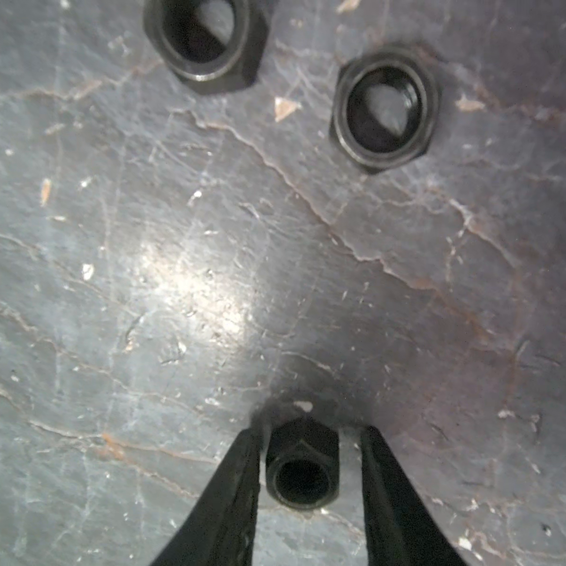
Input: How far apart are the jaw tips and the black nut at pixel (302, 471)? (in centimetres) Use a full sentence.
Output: The straight-line distance between the gripper tips and the black nut at pixel (302, 471) is 0.5 cm.
